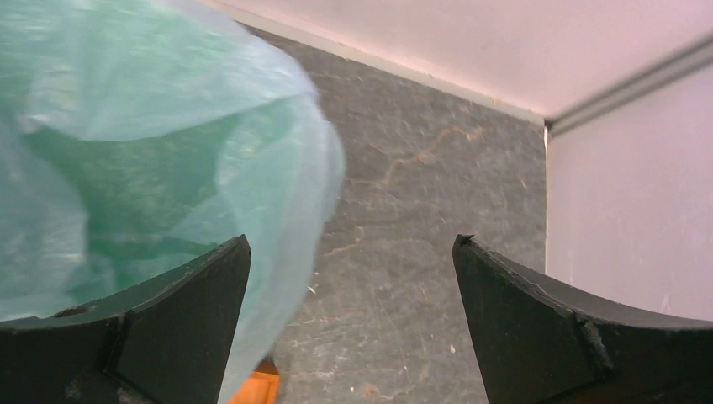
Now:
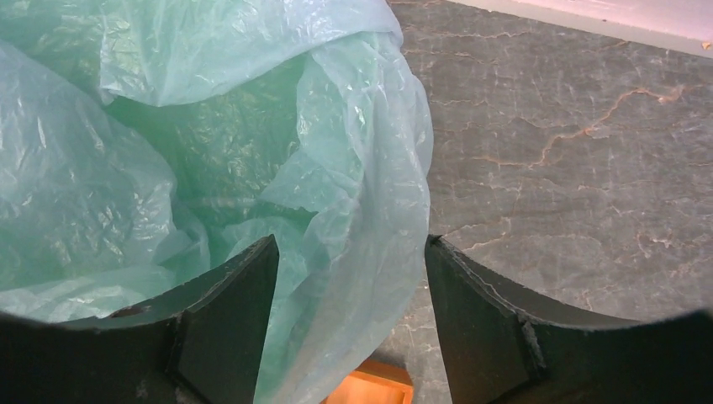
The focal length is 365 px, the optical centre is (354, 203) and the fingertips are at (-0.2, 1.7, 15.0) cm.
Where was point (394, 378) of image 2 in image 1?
[264, 371]
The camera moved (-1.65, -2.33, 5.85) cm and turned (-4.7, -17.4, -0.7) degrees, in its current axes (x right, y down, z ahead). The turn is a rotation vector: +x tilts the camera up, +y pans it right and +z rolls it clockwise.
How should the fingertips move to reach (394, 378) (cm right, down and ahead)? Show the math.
Match in image 1: (264, 371)
Lens distortion: small
With the camera's turn undone = (264, 371) rotated by (4.7, 17.4, 0.7) degrees = (376, 331)
Parallax in y = 331 − 378 = -47 px
Pixels from centre = 331 − 203 = 128 px
Depth = (focal length × move down − pixels from centre × move ahead) / parallax = (365 × (-2.33) − 128 × 5.85) / (-47) = (-850.45 − 748.8) / (-47) = -1599.25 / (-47) = 34.0 cm
Right of the camera = (x − centre x) × depth / focal length = (394 − 354) × 34.0 / 365 = 3.7 cm
Down from the camera = (y − centre y) × depth / focal length = (378 − 203) × 34.0 / 365 = 16.3 cm
Offset = (right, down, depth) − fingertips = (3.7, 16.3, 34.0) − (-0.2, 1.7, 15.0) = (3.9, 14.6, 19.0) cm
Is that point where the fingertips would close? no
